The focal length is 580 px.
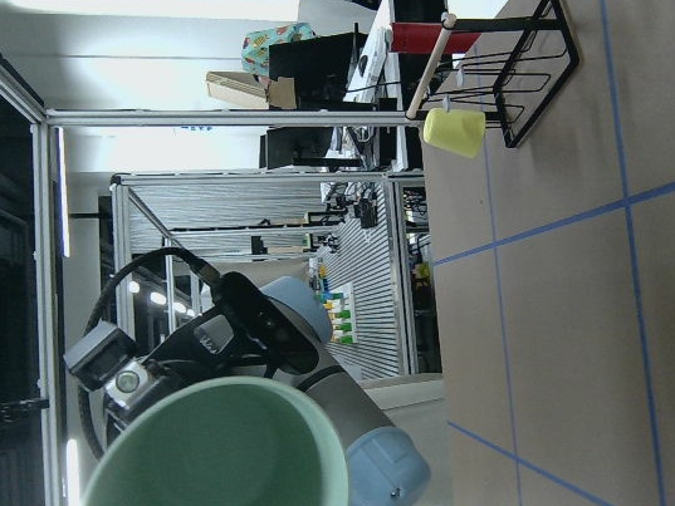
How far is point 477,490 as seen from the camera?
1263 mm

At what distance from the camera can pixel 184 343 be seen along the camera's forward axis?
1.277ft

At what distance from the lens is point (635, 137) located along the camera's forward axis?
2.215ft

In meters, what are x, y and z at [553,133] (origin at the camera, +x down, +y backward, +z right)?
(-0.179, -0.860, 0.324)

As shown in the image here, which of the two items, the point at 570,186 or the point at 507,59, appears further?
the point at 507,59

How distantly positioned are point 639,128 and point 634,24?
0.397 feet

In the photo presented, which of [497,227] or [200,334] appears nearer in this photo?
[200,334]

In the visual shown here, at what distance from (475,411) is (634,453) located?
1.804 feet

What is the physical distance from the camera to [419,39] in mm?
1287

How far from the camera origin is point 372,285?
243.1 centimetres

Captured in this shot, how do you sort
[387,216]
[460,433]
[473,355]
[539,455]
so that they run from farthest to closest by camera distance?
1. [387,216]
2. [460,433]
3. [473,355]
4. [539,455]

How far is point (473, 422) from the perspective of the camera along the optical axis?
126.7 cm

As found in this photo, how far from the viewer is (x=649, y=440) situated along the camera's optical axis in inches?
26.68

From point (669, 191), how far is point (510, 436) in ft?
1.991

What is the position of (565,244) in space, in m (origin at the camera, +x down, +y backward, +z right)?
(-0.013, -0.845, 0.336)

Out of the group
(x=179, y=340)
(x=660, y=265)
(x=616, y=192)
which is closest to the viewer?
(x=179, y=340)

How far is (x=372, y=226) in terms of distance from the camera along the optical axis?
232.3 cm

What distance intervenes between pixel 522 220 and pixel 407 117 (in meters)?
0.264

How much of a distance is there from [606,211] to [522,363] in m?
0.369

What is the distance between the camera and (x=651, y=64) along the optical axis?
2.098 feet

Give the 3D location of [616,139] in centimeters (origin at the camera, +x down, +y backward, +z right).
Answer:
(-14.1, -71.1, 34.7)

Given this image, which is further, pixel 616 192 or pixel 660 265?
pixel 616 192

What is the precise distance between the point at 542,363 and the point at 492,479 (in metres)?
0.374
